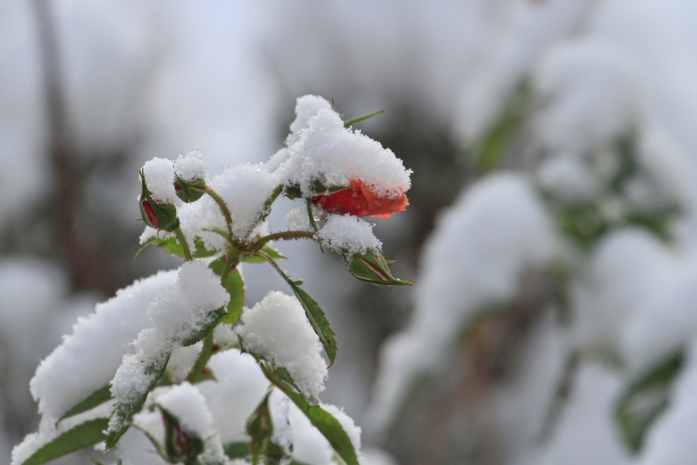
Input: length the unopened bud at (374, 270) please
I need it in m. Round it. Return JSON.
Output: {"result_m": 0.02}
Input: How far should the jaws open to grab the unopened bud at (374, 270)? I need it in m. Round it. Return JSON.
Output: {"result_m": 0.01}
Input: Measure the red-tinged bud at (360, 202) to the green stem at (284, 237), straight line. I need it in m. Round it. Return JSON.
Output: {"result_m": 0.03}
